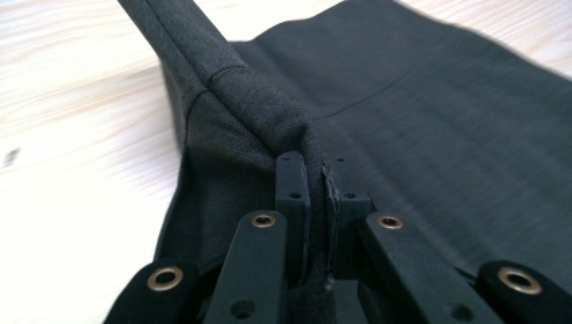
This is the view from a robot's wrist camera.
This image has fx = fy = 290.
[INFO] farther from viewpoint the spot at pixel (471, 74) vs the spot at pixel (269, 294): The spot at pixel (471, 74)
[INFO] depth at the spot at pixel (371, 43): 30cm
[INFO] real distance the spot at pixel (269, 294) to the spot at pixel (244, 100): 10cm
[INFO] the spot at pixel (478, 46) depth: 31cm
[INFO] extra depth of the spot at pixel (327, 23) over the spot at pixel (244, 100): 18cm
[INFO] the spot at pixel (205, 73) depth estimate: 15cm
